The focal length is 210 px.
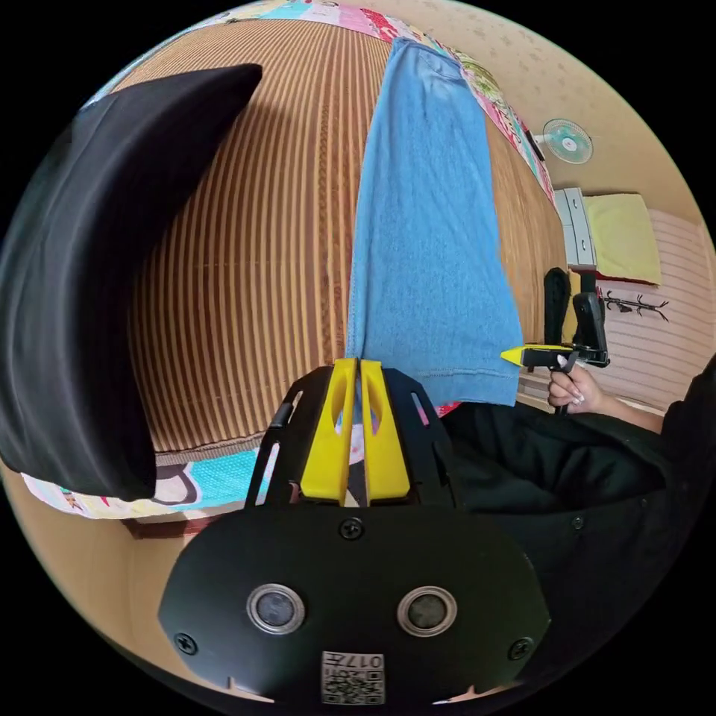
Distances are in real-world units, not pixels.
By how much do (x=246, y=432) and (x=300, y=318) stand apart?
0.442 feet

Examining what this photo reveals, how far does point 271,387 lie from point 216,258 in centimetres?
13.7

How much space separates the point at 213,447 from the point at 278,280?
0.621 ft

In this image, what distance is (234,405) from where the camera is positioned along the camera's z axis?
0.610ft

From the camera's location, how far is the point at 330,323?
0.22m

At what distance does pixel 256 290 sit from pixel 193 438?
164 mm

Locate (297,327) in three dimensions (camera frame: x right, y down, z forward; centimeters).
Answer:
(-6.6, -3.8, 20.4)

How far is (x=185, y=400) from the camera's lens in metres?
0.16

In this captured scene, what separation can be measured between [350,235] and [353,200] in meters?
0.05

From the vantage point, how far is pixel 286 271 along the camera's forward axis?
18.7 cm

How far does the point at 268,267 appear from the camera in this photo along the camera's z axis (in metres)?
0.18

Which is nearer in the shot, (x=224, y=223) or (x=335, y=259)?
(x=224, y=223)

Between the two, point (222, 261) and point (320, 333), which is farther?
point (320, 333)

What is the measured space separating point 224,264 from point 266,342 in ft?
0.28

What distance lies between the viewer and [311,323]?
211 millimetres

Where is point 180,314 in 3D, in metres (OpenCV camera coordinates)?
(-0.164, -0.046, 0.143)

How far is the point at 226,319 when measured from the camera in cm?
16.8

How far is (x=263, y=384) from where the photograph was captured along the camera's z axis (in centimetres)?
19.7

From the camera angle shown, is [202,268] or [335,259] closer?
[202,268]

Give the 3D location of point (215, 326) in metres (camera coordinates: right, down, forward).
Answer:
(-0.134, -0.036, 0.163)

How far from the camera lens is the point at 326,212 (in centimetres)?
19.0
